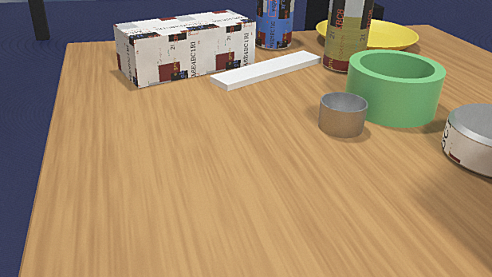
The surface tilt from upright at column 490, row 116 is 90 deg.
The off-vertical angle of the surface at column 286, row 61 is 90 deg.
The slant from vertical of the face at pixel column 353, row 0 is 0 deg.
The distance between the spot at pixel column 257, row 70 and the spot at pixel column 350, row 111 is 6 inches.
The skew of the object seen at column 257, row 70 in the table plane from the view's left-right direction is 40 deg.
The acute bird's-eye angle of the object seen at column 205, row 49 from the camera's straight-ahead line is 55 deg.
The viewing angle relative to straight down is 60 deg.
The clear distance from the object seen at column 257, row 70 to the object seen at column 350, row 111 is 4 inches.
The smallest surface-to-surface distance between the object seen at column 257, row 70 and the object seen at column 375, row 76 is 3 inches.
